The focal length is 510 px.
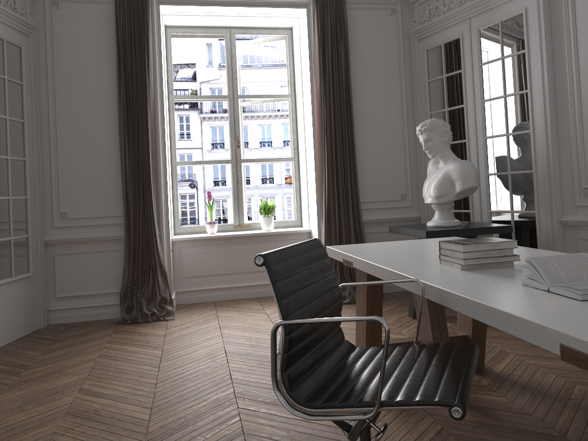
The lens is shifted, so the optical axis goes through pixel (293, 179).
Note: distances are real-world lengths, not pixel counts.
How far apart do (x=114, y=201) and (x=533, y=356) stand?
12.2ft

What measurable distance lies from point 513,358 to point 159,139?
138 inches

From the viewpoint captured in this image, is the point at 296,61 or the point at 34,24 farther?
the point at 296,61

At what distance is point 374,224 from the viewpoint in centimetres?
535

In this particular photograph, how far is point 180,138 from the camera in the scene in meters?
8.42

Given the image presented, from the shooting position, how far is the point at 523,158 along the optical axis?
4.25m

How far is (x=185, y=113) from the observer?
846 centimetres

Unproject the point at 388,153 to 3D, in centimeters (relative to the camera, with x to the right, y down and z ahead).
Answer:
(101, -28, 541)

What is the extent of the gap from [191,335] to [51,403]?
1.35 meters

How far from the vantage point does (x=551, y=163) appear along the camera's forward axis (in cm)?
399

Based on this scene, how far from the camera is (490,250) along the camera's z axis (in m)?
2.08

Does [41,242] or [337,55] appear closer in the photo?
[41,242]

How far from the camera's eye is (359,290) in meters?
2.85

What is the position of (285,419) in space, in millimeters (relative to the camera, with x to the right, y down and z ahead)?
(-40, 1168, 2467)

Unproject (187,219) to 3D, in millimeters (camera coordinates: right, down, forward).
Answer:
(-1763, 668, 8400)

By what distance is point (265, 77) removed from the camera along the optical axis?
8749mm

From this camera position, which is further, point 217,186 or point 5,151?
point 217,186

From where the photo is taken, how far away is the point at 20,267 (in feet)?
14.1

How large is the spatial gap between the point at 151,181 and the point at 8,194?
1.18 meters

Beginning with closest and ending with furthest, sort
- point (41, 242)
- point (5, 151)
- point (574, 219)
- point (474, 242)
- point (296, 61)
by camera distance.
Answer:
1. point (474, 242)
2. point (574, 219)
3. point (5, 151)
4. point (41, 242)
5. point (296, 61)

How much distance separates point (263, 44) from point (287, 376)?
7.88 meters

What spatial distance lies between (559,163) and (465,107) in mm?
1058

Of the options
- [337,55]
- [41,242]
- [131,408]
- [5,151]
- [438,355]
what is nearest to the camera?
[438,355]
